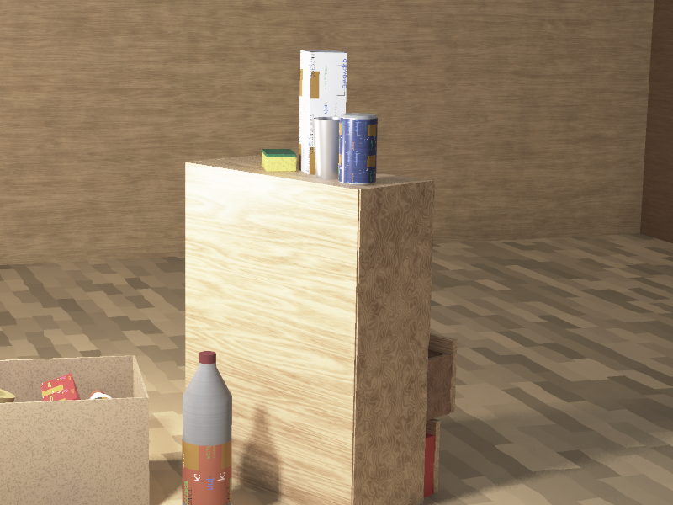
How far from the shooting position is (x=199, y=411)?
252.8 centimetres

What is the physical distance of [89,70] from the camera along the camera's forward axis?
4.856m

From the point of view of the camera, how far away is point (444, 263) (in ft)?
16.610

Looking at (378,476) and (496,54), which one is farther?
(496,54)

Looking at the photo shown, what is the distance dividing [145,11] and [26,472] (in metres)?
2.613

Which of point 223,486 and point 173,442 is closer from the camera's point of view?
point 223,486

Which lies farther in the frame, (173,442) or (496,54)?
(496,54)

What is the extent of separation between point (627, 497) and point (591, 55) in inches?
119.76

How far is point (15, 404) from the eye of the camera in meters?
2.545

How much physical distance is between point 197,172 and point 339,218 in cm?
38.9

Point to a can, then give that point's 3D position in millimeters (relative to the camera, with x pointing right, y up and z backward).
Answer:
[357,149], at (37, 178, -2506)

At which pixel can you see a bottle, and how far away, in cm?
[207, 436], 253.6 cm

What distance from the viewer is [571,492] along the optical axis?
279.2 centimetres

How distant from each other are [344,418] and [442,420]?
0.711 meters

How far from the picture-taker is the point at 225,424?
2.548m

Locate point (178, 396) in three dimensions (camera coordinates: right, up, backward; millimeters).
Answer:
(-368, -337, -3378)

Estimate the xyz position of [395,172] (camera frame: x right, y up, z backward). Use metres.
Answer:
(0.218, 0.292, -5.325)

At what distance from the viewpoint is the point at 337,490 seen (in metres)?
2.602

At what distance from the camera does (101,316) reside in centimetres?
416.7
